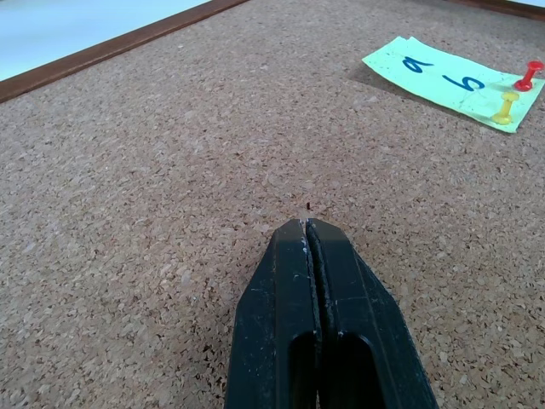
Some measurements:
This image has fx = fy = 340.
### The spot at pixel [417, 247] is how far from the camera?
11.0 centimetres

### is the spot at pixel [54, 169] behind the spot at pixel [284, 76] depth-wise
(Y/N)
N

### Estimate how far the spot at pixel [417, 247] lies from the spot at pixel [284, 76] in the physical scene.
11.7 centimetres

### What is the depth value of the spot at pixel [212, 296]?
10.0 centimetres

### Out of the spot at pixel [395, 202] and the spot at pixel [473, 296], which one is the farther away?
the spot at pixel [395, 202]

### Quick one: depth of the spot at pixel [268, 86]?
17.3 centimetres

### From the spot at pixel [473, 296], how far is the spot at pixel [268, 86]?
13.2 centimetres

